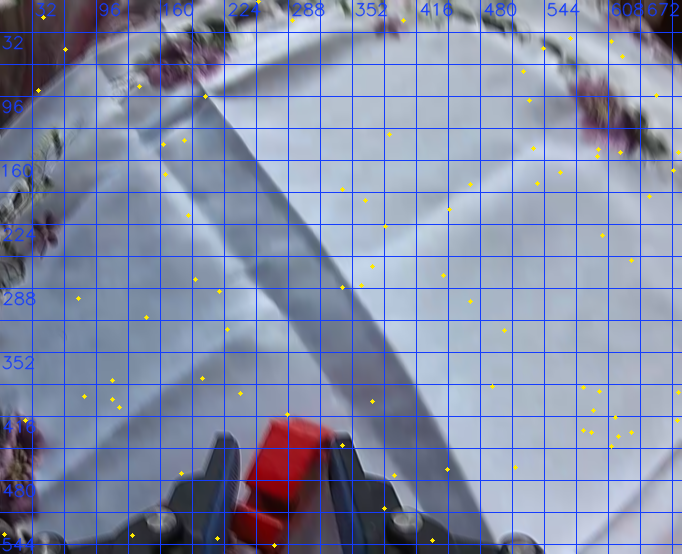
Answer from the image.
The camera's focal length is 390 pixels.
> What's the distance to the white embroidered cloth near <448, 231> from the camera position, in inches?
6.4
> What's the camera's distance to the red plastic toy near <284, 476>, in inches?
3.8
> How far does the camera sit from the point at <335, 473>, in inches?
3.8
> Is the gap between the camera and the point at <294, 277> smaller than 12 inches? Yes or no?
Yes
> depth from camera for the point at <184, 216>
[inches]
7.2
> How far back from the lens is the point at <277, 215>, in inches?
6.9
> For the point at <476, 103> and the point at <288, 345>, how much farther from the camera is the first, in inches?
1.9
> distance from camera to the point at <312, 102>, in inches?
8.1
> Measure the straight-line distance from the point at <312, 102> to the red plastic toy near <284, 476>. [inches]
7.5
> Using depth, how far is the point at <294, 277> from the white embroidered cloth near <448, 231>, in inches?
2.7
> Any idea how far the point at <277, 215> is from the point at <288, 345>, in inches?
2.4
